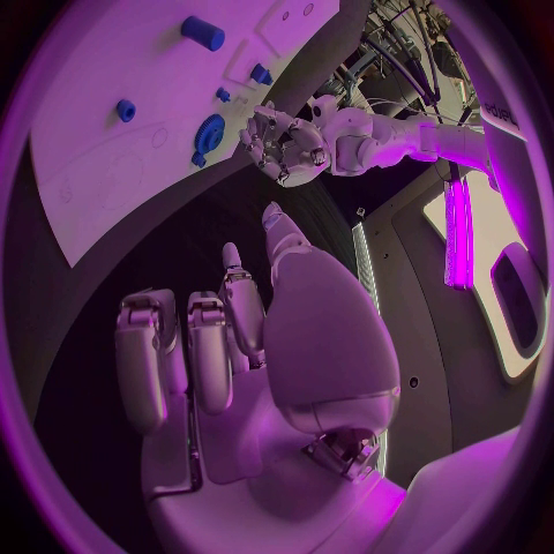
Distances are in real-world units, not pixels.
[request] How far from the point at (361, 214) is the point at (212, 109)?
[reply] ~3.32 metres
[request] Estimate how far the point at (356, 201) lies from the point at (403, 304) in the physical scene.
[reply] ~1.84 metres
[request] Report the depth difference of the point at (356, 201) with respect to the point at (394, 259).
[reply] ~0.76 metres
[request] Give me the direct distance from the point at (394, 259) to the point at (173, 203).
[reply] ~2.57 metres
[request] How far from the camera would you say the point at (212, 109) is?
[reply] ~0.17 metres
